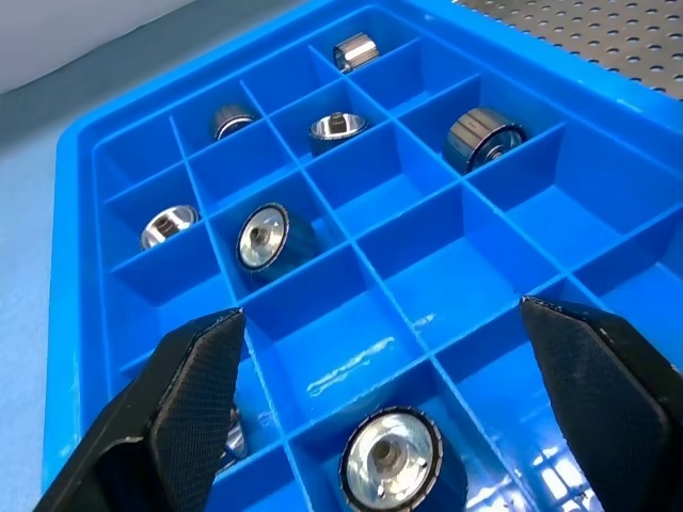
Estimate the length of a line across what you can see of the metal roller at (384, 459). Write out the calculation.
Physical size ≈ 3.7 cm
Opposite edges: (342, 459), (459, 459)
Apparent size = 459 - 342 = 117 px
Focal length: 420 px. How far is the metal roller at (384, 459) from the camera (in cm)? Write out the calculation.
Depth = focal length · physical size / apparent size = 420 · 3.7 / 117 = 13.3 cm
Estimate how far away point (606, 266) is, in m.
0.14
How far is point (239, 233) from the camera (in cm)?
20.9
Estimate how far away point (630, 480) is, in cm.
6.8
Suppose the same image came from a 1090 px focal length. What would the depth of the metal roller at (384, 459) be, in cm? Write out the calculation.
Depth = focal length · physical size / apparent size = 1090 · 3.7 / 117 = 34.5 cm
